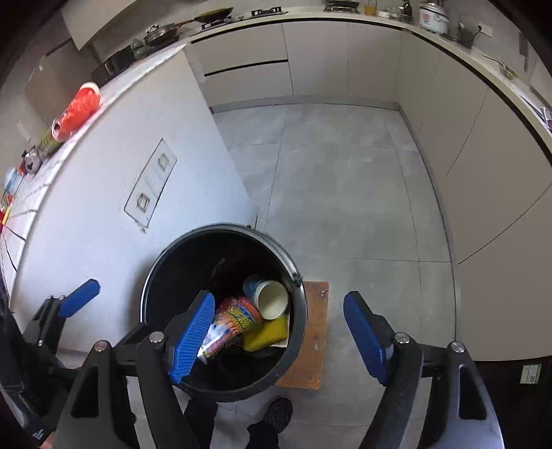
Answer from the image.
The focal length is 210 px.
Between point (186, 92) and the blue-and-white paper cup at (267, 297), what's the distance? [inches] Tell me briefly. That's roughly 21.0 inches.
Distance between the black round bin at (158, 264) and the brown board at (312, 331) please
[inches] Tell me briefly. About 13.4 inches, straight-line.
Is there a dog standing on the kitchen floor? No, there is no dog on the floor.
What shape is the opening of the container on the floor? The opening is round.
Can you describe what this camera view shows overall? This is a kitchen with pale cabinets, a grey tiled floor and a counter that curves in the wide-angle view. Black robot arms or grippers with blue pads reach in from the bottom and left edges. An open container with some discarded-looking items inside stands on the floor between them.
